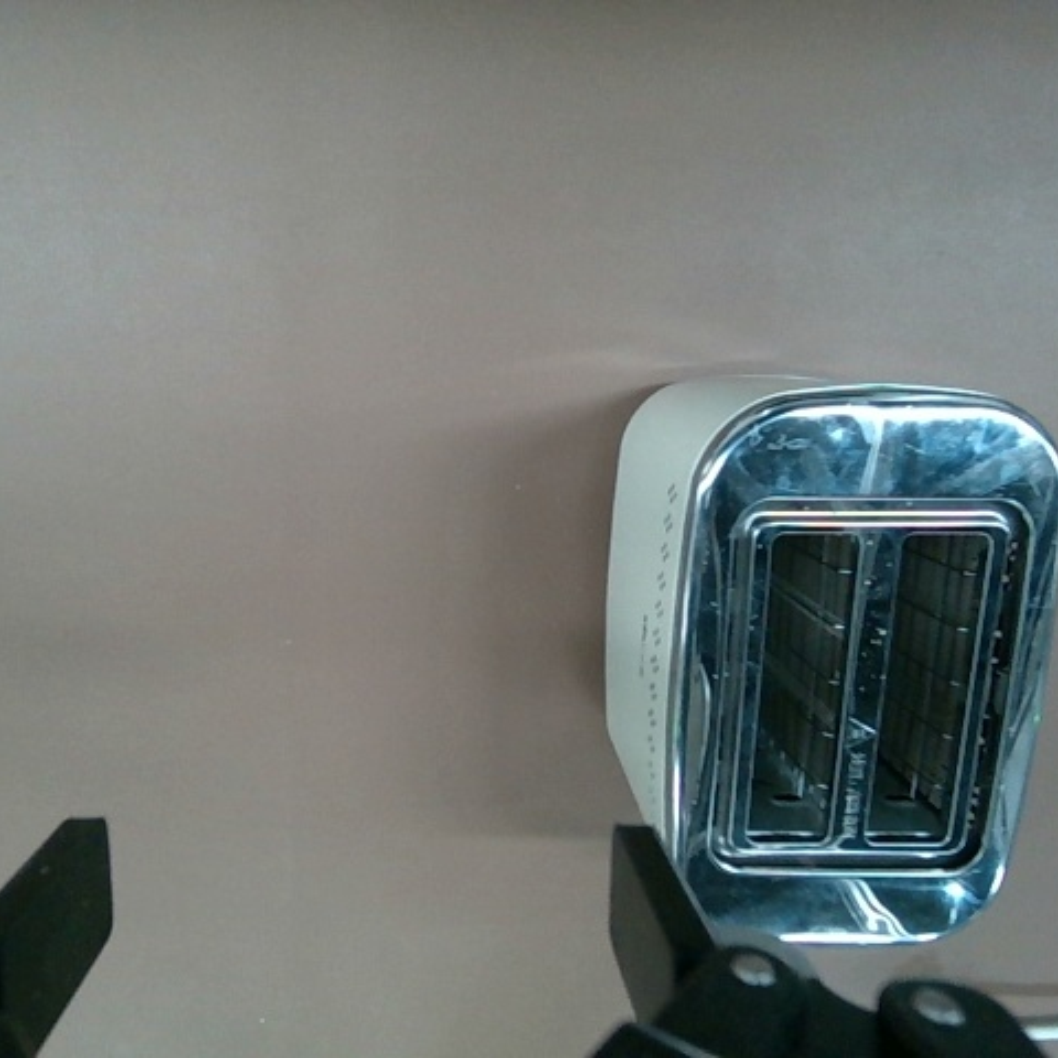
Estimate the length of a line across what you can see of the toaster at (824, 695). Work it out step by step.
Actual size ≈ 24.2 cm
Edge pixels: (805, 940), (848, 387)
Size in pixels = √((848 - 805)² + (940 - 387)²) = 555 px
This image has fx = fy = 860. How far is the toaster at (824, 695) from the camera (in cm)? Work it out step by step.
Depth = focal length × actual size / size in pixels = 860 × 24.2 / 555 = 37.5 cm
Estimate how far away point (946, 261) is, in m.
0.487
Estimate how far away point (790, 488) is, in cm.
33.6
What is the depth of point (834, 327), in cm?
49.6
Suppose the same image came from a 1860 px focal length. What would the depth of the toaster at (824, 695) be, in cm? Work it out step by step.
Depth = focal length × actual size / size in pixels = 1860 × 24.2 / 555 = 81.1 cm
